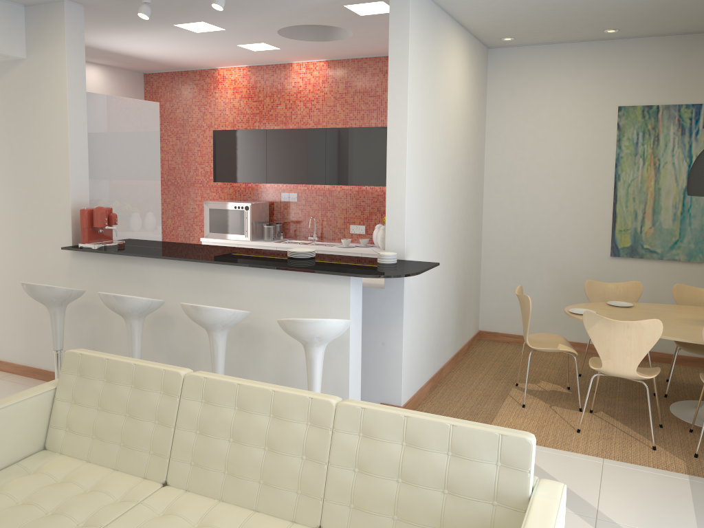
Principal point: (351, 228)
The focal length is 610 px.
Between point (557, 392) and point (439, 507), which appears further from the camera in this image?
point (557, 392)

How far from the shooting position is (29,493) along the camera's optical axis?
105 inches

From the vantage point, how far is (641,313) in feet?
16.4

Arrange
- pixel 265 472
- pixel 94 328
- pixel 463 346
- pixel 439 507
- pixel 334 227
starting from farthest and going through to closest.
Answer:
pixel 334 227 → pixel 463 346 → pixel 94 328 → pixel 265 472 → pixel 439 507

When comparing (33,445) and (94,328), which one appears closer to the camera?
(33,445)

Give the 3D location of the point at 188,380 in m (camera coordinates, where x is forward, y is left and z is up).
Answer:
(2.79, 0.75, -0.70)

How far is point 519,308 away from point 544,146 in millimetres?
1753

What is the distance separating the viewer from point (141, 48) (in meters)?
6.82

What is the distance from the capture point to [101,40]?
6.44m

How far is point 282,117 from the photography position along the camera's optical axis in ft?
25.2

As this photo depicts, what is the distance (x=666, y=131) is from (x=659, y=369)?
262 centimetres

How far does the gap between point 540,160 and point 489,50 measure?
1.30 metres

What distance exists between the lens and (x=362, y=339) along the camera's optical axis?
468cm

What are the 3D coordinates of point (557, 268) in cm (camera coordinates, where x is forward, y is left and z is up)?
(641, -217, -43)

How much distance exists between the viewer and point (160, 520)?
2459 millimetres

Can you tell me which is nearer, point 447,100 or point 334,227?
point 447,100

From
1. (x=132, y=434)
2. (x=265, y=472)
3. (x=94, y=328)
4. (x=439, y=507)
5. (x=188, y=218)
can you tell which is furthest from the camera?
(x=188, y=218)

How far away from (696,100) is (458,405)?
12.1 ft

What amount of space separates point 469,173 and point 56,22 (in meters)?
3.90

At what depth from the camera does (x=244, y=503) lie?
2.55 m

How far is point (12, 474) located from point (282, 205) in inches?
206

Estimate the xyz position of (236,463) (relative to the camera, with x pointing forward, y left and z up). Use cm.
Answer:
(260, 49, -101)

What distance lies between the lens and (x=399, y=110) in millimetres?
4405
